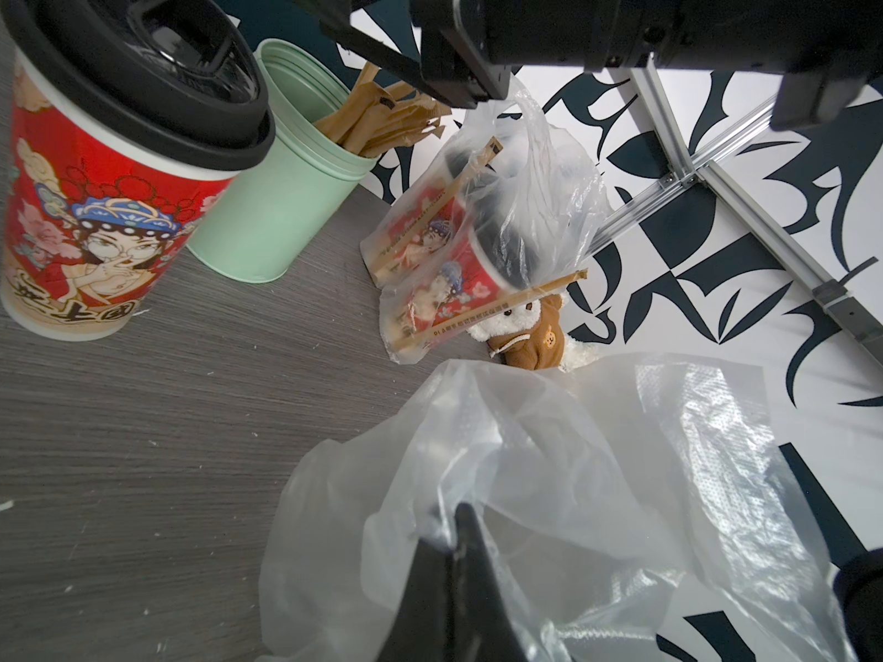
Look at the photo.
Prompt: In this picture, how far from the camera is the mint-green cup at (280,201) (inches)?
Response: About 11.0 in from the camera.

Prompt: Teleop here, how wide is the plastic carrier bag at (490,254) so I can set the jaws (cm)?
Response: I'd estimate 16.8 cm.

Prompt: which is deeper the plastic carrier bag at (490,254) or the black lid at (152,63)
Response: The plastic carrier bag is deeper.

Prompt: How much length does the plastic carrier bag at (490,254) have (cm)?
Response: Best guess, 26.2 cm.

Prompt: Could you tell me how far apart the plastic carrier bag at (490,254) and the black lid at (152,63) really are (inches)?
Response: Roughly 10.5 in in a straight line.

